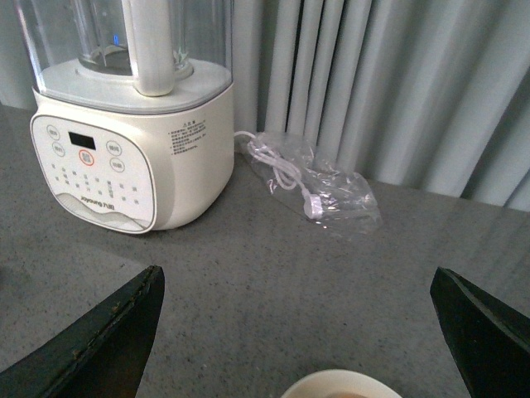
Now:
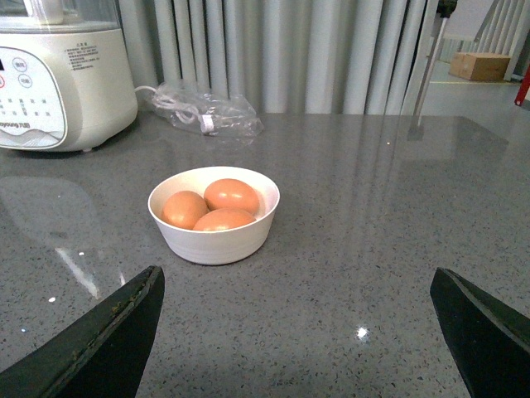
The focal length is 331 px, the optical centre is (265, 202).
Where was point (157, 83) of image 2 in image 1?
[257, 127]
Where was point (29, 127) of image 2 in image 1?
[113, 209]
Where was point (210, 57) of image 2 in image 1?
[327, 110]
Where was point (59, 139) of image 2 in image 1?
[144, 228]
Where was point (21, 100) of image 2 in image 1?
[109, 182]
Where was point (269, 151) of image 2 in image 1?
[391, 274]
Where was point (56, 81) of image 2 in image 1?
[152, 171]
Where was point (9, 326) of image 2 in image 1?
out of view
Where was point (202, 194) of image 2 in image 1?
out of view
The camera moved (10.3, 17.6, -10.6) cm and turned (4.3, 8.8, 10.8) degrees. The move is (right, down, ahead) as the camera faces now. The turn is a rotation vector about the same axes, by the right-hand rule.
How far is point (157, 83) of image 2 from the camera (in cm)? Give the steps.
Same point in image 1: (257, 127)
Lens distortion: small
With the camera's turn undone = (257, 127) rotated by (-4.3, -8.8, -10.8) degrees = (195, 159)
Parallax in y = 159 − 83 = 76 px
Pixels from centre = 159 − 202 = -43 px
Depth = (focal length × move down − pixels from centre × move ahead) / parallax = (331 × 17.6 − (-43) × (-10.6)) / 76 = (5825.6 − 455.8) / 76 = 5369.8 / 76 = 70.7 cm
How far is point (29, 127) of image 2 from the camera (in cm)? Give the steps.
Same point in image 1: (113, 209)
Lens distortion: small
With the camera's turn undone = (113, 209) rotated by (-4.3, -8.8, -10.8) degrees = (52, 272)
Parallax in y = 272 − 127 = 145 px
Pixels from centre = 272 − 202 = 70 px
Depth = (focal length × move down − pixels from centre × move ahead) / parallax = (331 × 17.6 − 70 × (-10.6)) / 145 = (5825.6 − (-742)) / 145 = 6567.6 / 145 = 45.3 cm
